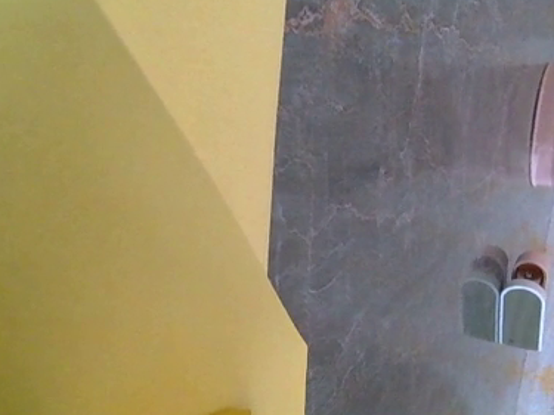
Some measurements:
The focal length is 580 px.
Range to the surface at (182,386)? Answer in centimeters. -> The depth is 8.6 cm.
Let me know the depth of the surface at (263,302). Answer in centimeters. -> The camera is 10.5 cm from the surface at (263,302).
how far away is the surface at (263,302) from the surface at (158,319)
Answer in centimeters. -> Roughly 2.8 cm in a straight line.
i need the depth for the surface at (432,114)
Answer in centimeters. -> I'd say 20.3 cm.
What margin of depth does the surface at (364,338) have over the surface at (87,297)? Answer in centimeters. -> About 10.3 cm further away.
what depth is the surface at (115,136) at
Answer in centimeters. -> Its depth is about 7.4 cm.
